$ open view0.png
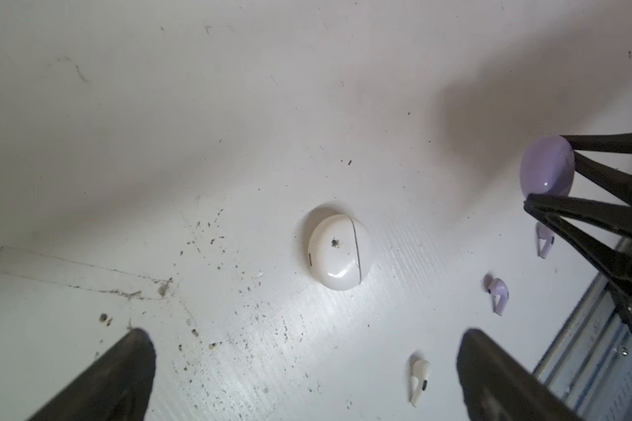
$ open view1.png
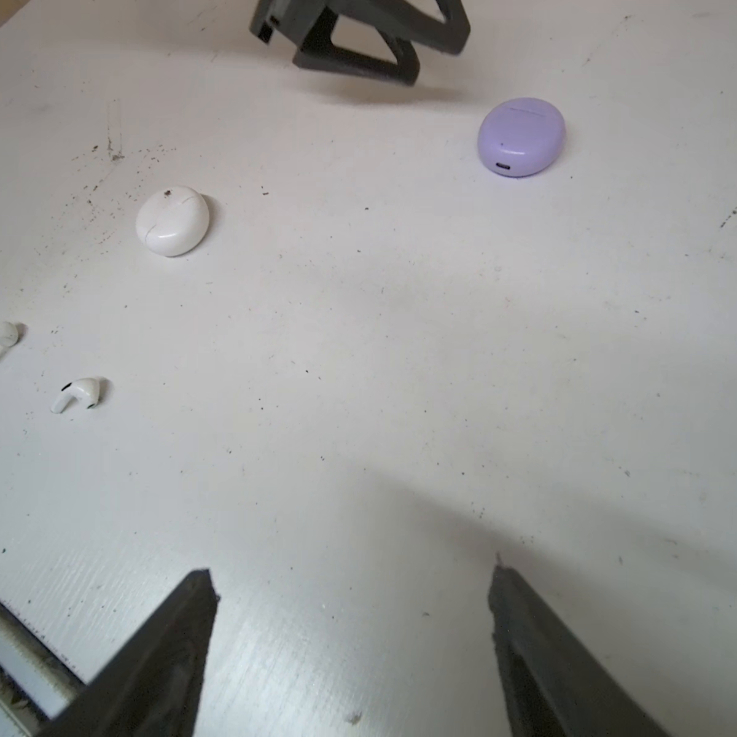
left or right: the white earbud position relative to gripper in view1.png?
Left
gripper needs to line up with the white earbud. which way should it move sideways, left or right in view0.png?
Right
